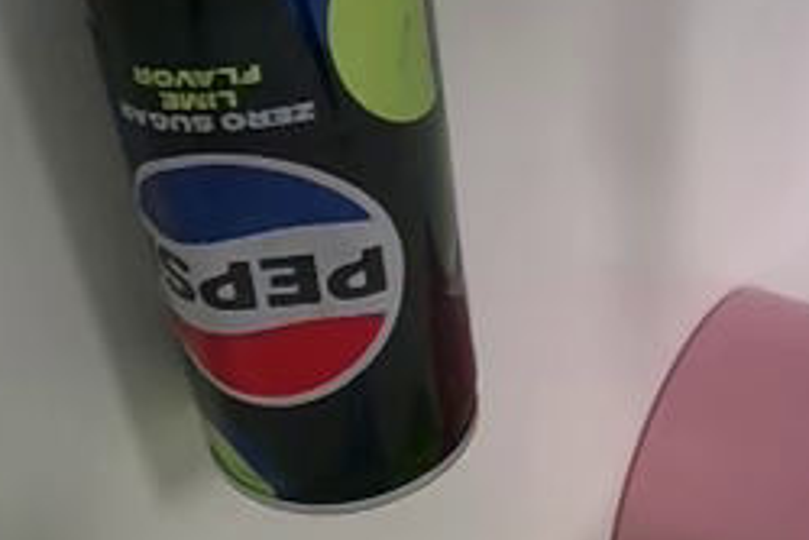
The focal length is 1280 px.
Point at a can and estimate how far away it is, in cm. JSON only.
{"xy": [266, 53], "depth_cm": 17.2}
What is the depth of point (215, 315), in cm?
20.0
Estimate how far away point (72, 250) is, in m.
0.21
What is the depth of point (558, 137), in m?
0.34
